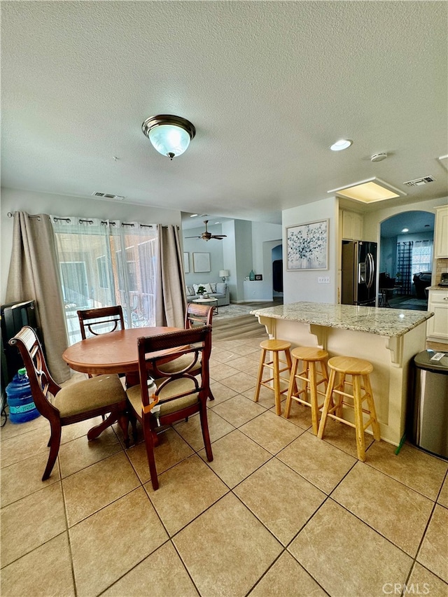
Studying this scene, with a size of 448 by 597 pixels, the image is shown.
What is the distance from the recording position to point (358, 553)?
1.11 meters

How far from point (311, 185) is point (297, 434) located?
3003 mm

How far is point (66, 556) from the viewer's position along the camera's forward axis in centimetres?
116

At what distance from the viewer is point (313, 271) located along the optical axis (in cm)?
431

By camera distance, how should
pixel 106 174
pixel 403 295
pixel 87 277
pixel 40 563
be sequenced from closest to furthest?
pixel 40 563 < pixel 106 174 < pixel 87 277 < pixel 403 295

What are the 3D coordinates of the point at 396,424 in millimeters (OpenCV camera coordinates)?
(1252, 914, 1742)

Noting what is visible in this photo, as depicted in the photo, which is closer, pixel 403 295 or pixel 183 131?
pixel 183 131

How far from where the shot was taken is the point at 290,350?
8.01 ft

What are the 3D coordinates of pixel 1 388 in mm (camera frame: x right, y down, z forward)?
(-2285, 926, 2461)

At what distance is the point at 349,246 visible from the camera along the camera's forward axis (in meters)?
4.23

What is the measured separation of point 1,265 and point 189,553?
340 cm

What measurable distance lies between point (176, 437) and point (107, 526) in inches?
29.4

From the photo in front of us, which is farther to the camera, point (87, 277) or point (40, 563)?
point (87, 277)

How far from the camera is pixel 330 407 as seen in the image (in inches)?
80.2

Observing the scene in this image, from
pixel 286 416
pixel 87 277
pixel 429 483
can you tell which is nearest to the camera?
pixel 429 483

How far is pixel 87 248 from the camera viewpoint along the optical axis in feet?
11.4

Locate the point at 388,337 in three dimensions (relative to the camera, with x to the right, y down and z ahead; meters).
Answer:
(1.11, 0.26, 1.62)

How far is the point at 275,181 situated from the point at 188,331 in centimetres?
249

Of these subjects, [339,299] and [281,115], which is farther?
[339,299]

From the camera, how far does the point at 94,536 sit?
4.06 ft

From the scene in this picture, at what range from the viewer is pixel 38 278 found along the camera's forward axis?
301 cm

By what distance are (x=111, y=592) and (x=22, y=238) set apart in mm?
3368

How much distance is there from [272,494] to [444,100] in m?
2.76
